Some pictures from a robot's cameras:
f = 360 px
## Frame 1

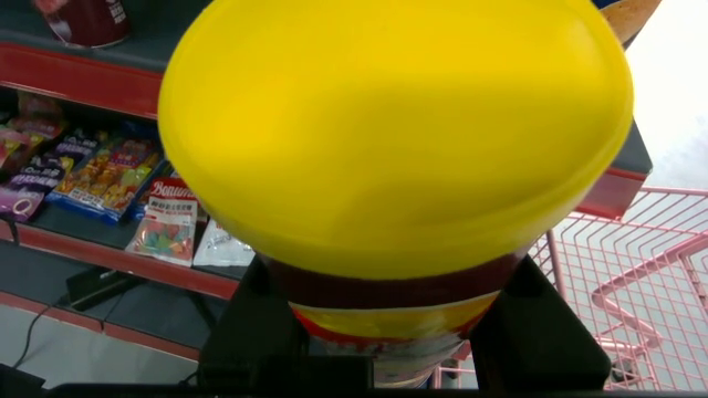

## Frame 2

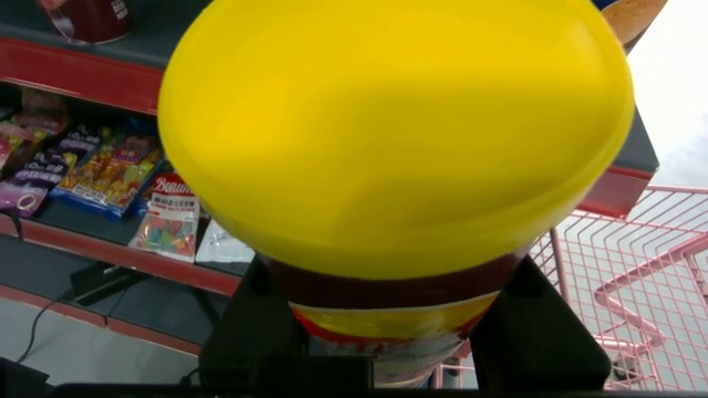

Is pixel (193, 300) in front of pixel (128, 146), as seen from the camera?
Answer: No
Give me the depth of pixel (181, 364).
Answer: 98.9 cm
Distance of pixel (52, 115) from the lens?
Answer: 84.3 cm
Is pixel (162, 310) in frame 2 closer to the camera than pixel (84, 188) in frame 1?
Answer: No
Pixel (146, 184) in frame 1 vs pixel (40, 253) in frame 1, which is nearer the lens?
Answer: Pixel (146, 184) in frame 1
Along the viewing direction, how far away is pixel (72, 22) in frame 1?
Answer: 30.6 cm
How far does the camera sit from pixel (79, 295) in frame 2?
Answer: 98.3 cm
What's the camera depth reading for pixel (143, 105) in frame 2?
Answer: 32.4 cm
